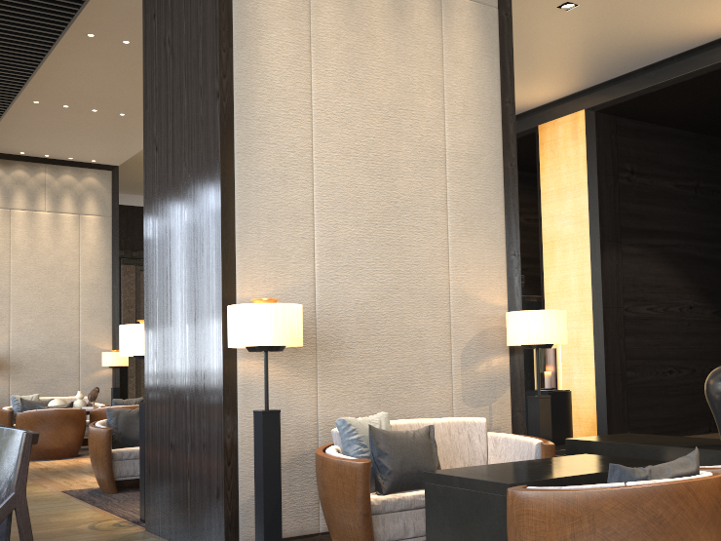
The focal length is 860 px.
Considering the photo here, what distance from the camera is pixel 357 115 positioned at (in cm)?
515

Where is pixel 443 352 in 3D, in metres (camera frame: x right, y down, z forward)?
(0.52, 0.51, 5.31)

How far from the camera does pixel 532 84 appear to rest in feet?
34.6

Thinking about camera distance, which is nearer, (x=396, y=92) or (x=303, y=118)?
(x=303, y=118)

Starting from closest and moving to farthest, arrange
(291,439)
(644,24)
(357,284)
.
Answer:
(291,439) → (357,284) → (644,24)

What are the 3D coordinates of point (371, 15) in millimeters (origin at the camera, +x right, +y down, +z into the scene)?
(70, -1537, 5285)

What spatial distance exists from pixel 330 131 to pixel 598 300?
254 inches

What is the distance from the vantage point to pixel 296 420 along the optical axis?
4.72 m

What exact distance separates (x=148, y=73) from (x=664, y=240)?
25.6ft

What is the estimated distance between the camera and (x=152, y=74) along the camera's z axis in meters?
5.62

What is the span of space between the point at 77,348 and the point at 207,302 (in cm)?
887

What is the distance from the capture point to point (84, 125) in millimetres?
11285

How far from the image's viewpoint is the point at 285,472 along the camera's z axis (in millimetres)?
4653

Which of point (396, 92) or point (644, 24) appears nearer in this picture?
point (396, 92)

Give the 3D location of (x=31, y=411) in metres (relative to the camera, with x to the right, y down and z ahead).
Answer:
(-3.84, 1.66, 10.16)

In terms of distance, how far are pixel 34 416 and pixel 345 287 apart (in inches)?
259

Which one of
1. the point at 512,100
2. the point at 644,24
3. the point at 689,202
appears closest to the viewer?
the point at 512,100

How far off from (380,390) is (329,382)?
346 mm

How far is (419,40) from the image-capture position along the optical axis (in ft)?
17.9

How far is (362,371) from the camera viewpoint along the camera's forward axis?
498 cm

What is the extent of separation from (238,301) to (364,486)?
1217 mm

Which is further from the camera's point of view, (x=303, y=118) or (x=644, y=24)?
(x=644, y=24)

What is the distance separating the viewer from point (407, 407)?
201 inches
